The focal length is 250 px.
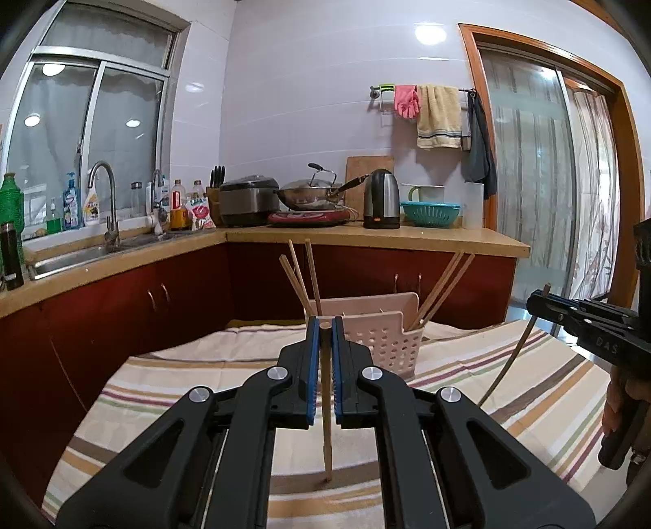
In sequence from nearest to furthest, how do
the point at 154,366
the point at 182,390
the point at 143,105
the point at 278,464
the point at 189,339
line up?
1. the point at 278,464
2. the point at 182,390
3. the point at 154,366
4. the point at 189,339
5. the point at 143,105

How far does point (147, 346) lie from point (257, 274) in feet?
1.695

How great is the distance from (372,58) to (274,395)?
63.65 inches

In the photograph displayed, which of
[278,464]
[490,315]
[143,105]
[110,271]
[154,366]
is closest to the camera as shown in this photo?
[278,464]

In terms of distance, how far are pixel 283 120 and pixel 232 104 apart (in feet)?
1.627

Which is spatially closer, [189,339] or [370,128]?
[189,339]

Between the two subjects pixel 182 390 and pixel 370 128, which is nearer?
pixel 182 390

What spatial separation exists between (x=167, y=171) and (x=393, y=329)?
1.503 m

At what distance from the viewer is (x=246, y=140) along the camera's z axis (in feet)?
4.845

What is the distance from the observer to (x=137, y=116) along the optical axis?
1.016 m

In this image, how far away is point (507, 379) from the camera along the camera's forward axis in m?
0.337

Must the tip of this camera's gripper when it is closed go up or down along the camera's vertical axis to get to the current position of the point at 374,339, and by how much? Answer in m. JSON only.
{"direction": "down", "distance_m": 0.075}

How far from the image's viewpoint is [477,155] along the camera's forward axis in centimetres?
96.0

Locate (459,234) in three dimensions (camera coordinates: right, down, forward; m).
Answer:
(0.472, -0.101, 0.797)

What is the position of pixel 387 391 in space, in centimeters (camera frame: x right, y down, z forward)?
(1.9, 3.9, 6.7)

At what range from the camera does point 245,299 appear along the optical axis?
103.2cm

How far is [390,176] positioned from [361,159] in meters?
0.420

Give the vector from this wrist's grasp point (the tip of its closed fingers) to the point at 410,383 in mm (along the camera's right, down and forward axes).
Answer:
(144, 171, 247)

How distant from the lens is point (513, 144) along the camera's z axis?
114.8 centimetres

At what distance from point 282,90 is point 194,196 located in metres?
0.869

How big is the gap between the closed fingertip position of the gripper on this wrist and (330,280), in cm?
73.4

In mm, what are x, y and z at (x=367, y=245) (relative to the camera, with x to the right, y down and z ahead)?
(130, -56, 783)

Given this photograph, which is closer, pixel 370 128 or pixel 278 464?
pixel 278 464

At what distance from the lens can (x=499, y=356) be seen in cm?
40.7

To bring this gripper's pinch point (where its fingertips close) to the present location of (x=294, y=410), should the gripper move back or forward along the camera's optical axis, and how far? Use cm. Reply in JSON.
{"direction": "back", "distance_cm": 6.6}

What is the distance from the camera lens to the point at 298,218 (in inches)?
38.23

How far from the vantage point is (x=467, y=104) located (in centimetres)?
96.6
